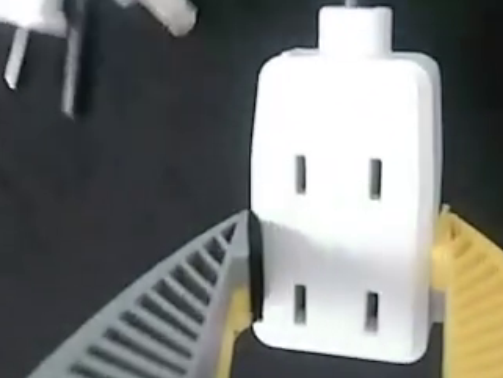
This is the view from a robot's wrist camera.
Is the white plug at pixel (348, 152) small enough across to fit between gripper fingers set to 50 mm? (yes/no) Yes.
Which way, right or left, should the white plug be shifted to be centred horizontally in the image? Left.
